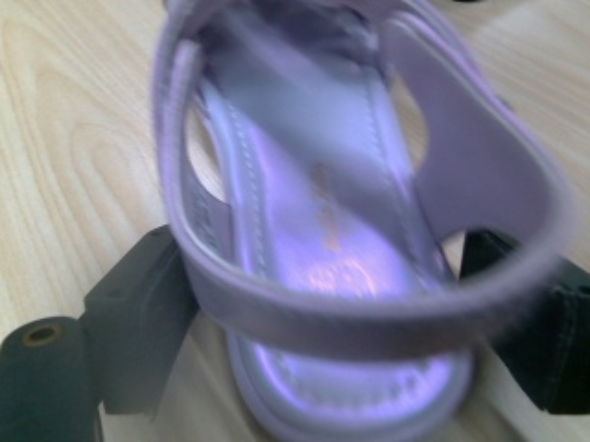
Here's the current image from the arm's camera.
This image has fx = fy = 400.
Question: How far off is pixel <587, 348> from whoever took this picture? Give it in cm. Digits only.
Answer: 6.4

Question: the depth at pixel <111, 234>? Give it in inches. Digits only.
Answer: 4.6

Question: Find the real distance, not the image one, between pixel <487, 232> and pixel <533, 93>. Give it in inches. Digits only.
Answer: 3.4

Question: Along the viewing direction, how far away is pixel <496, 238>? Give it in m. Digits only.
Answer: 0.083

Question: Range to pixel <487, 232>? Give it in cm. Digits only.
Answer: 8.5

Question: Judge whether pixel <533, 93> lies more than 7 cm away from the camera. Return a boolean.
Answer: true

